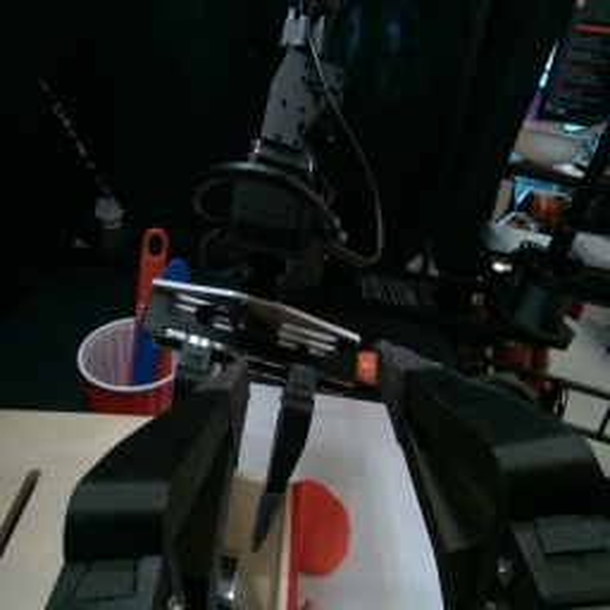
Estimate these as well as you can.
- At which pixel can you see a flat red dough disc, and how far away, in inches?
- column 318, row 525, 12.9 inches
